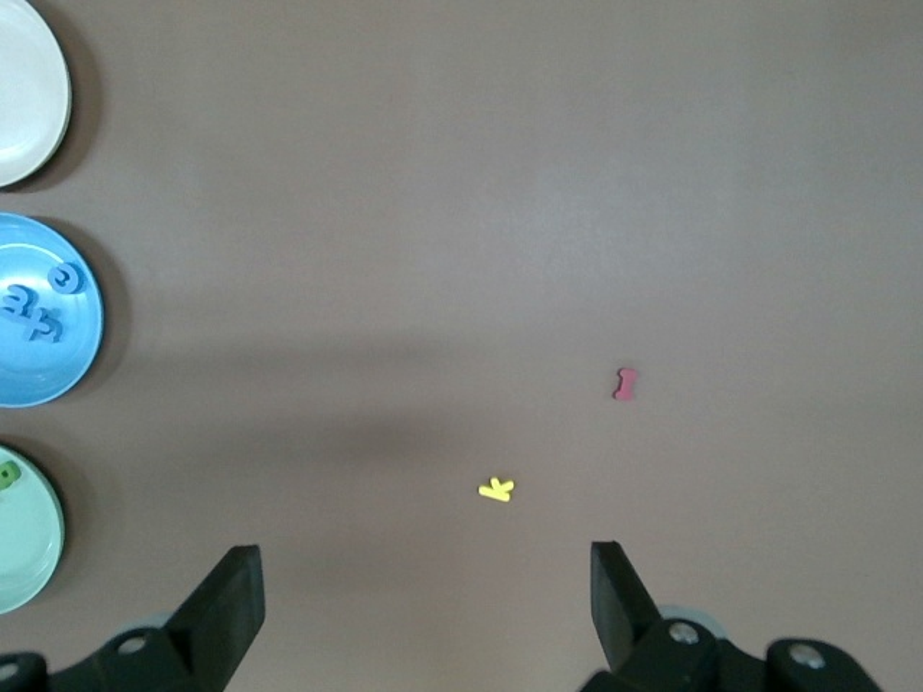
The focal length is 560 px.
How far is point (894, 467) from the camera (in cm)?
57.9
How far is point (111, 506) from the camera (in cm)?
60.9
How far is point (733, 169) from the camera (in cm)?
54.7
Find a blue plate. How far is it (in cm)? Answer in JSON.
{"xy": [49, 291], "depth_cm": 57.5}
